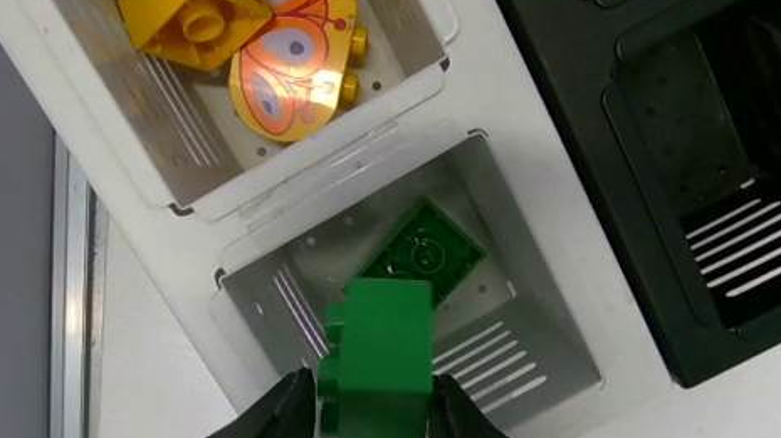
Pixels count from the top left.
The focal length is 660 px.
- To centre the yellow lego at column 193, row 4 by extending the frame, which side should I extend, left or right?
1) right 2) left
- 2
- If I push the yellow lego at column 193, row 4 from its left side, will it move away from the centre or toward the centre of the photo?
1) away from the centre 2) toward the centre
- 2
